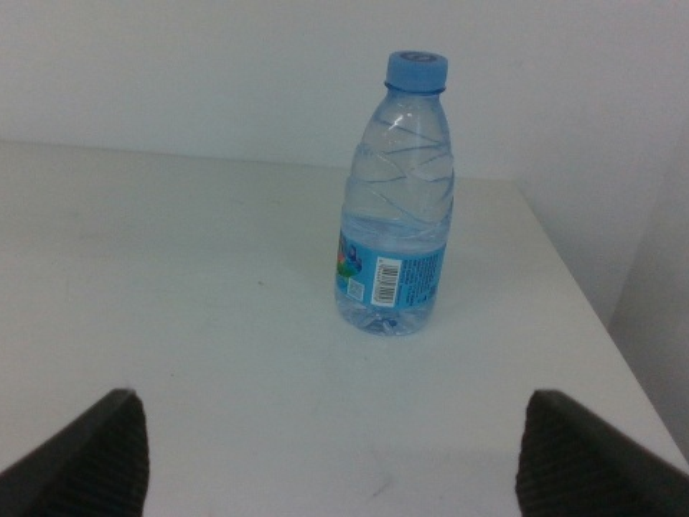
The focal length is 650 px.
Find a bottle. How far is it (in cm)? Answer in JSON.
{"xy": [398, 201], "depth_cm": 37.1}
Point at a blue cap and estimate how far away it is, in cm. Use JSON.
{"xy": [416, 69], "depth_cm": 34.8}
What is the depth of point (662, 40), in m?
0.579
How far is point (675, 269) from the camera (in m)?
0.614
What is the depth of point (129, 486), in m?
0.107
